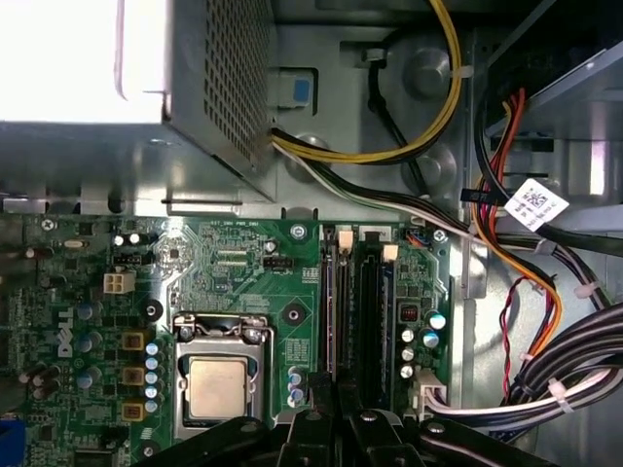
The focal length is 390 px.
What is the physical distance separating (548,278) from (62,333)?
24.7 centimetres

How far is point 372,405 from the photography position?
189mm

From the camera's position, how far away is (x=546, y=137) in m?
0.20

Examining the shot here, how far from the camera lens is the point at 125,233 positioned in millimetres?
202

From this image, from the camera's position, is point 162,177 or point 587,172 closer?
point 162,177

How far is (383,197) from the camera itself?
0.20m

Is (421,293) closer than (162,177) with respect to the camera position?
No

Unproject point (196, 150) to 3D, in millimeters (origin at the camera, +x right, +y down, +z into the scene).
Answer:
(-23, -18, 79)

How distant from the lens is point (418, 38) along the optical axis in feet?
0.68

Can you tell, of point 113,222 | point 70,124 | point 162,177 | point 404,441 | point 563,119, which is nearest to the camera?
point 70,124

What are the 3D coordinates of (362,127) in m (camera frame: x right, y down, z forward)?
(0.029, -0.059, 0.209)

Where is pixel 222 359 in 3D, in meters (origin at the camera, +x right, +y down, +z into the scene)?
(-0.044, 0.062, 0.196)

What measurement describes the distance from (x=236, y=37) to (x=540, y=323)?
20.8 cm

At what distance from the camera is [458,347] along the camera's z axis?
203 mm

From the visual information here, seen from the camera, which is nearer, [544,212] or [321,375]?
[544,212]

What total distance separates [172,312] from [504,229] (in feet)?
0.55

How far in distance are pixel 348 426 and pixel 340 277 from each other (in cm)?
9.2

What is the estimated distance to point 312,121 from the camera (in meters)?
0.21

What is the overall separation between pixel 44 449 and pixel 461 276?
24.0cm

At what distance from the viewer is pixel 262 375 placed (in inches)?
7.73

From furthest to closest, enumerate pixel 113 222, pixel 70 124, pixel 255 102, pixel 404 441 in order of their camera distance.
pixel 113 222 > pixel 255 102 > pixel 404 441 > pixel 70 124

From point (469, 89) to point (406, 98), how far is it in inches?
1.30

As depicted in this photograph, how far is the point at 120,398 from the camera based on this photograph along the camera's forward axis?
0.20 meters
